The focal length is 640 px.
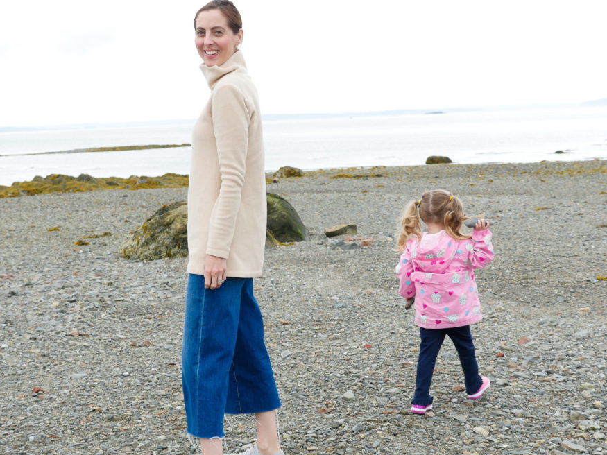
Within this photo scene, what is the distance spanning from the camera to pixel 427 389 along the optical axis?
183 inches

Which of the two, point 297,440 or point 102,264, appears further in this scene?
point 102,264

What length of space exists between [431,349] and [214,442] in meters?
1.81

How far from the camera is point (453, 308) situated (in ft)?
14.7

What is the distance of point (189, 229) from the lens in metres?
3.43

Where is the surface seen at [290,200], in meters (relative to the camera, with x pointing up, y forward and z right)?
(0.82, 19.30, -0.39)

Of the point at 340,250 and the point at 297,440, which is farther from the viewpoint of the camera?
the point at 340,250

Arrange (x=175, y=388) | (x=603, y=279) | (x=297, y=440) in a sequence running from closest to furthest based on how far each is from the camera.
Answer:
1. (x=297, y=440)
2. (x=175, y=388)
3. (x=603, y=279)

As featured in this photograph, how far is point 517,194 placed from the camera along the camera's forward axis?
1864 centimetres

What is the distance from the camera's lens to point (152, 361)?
6.14 metres

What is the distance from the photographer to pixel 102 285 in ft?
30.6

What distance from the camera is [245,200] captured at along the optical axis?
3.43 m

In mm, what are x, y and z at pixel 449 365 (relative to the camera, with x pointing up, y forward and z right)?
(-1204, 5581, 1280)

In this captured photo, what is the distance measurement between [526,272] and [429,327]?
16.5 ft

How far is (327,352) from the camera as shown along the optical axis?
6.23 m

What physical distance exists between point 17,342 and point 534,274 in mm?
6654

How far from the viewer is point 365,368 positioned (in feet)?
18.6

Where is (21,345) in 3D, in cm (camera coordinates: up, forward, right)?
(-125, 684, -301)

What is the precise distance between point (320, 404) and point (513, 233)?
8.30 meters

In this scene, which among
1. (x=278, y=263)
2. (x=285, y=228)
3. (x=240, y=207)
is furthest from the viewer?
(x=285, y=228)

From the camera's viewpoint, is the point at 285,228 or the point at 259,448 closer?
the point at 259,448

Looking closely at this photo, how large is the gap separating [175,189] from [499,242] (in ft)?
46.7

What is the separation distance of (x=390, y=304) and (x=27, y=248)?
7994 millimetres
